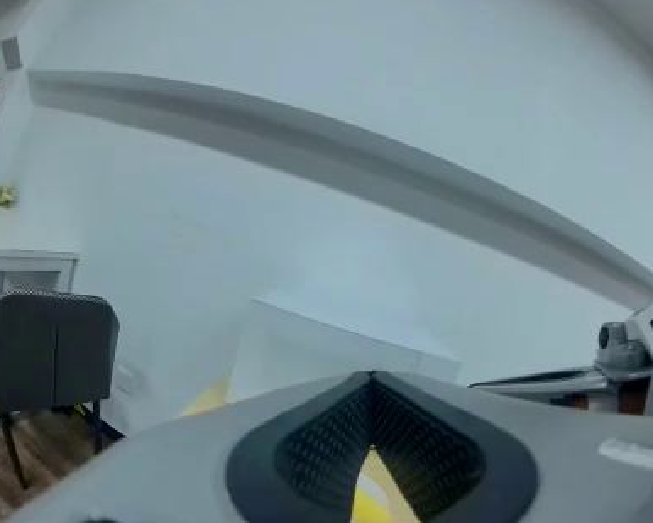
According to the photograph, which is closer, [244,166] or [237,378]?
[237,378]

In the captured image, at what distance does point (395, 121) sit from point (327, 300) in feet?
1.917

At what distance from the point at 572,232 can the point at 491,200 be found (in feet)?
1.136

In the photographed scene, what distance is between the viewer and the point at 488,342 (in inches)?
30.62

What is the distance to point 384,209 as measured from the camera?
80.7 cm

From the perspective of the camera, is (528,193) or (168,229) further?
(168,229)

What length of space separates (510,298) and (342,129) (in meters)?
0.816

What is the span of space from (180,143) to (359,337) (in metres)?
0.941

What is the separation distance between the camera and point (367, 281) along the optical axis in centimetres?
81.0

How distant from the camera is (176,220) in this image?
2.824 feet

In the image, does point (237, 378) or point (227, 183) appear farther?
point (227, 183)

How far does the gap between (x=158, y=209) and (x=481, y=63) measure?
1253 mm

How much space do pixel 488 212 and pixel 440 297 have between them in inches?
13.75

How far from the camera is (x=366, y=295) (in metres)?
0.811

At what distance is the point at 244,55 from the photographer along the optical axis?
2.249ft

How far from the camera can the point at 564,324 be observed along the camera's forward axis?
2.456ft

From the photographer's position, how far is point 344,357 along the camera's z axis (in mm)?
485

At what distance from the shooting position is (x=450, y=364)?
0.465 meters

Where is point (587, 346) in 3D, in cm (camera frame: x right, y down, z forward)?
(110.2, 38.6, 73.6)

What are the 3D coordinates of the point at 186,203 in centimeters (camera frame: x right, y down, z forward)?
(-50.1, -20.0, 85.8)

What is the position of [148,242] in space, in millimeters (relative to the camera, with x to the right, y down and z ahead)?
(-666, -63, 870)
